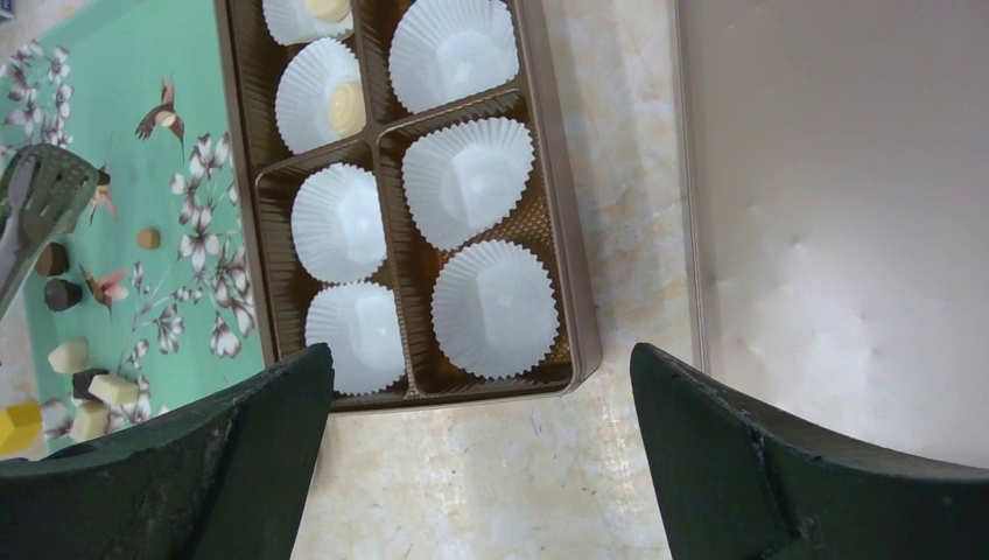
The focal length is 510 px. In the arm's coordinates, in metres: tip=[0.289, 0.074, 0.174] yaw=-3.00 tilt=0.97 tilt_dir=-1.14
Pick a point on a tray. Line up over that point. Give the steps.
Tray: pixel (279, 180)
Where the gripper would land: (568, 334)
Error right in the image ≈ -0.195 m
Error up in the image ≈ 0.098 m
Image right, in the arm's axes = (cos(yaw), sin(yaw)) = (cos(-3.00), sin(-3.00)) = (-0.990, -0.141)
Image up, in the arm's axes = (-sin(yaw), cos(yaw)) = (0.141, -0.990)
Move = error right * image right + error up * image up = -0.195 * (-0.990, -0.141) + 0.098 * (0.141, -0.990) = (0.207, -0.070) m
Goal = tip + move = (0.289, 0.074) + (0.207, -0.070) = (0.496, 0.004) m
Length of the move = sqrt(0.207^2 + (-0.070)^2) = 0.219 m
Already lined up (within 0.02 m)? 0.219 >= 0.02, so no
